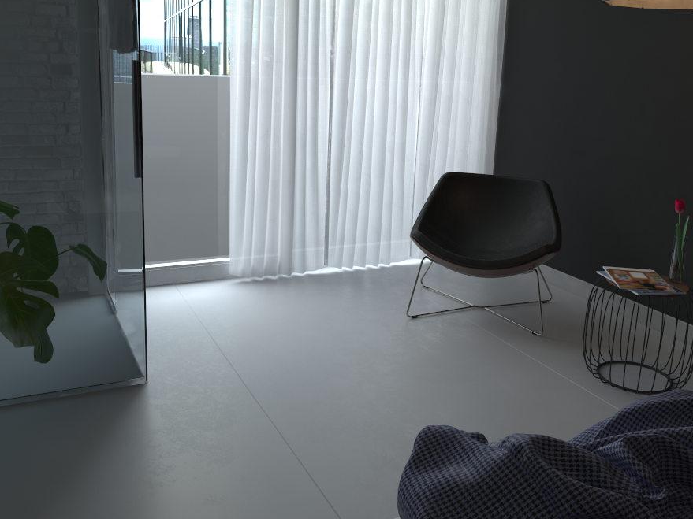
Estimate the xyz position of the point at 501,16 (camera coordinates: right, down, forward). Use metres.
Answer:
(1.01, -1.58, 4.42)

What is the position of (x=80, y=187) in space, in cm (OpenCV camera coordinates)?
(-97, -26, 253)

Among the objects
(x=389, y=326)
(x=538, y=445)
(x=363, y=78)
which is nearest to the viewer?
(x=538, y=445)

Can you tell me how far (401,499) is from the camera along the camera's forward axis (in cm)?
129

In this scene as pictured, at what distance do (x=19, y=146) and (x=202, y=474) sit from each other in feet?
4.20

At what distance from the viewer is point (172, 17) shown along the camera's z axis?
3.68m

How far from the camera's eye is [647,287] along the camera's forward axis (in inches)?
111

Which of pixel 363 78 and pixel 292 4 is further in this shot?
pixel 363 78

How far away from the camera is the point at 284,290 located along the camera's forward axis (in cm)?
401

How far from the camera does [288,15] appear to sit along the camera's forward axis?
3.85m

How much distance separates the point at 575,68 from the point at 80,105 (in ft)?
9.06

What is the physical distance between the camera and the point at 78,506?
2089mm

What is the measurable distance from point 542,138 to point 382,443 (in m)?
2.49

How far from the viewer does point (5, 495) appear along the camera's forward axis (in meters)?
2.12

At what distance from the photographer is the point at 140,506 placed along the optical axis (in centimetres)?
210

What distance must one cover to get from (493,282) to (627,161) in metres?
1.08

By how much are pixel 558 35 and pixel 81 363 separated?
3.14 m

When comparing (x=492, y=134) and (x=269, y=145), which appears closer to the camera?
(x=269, y=145)

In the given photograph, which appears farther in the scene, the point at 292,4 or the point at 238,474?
the point at 292,4

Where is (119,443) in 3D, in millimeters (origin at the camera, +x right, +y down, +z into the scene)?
(-770, 621, 2419)

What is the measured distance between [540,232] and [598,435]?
2401 millimetres

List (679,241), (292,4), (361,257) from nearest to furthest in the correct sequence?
(679,241), (292,4), (361,257)

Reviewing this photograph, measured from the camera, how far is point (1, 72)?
7.62ft
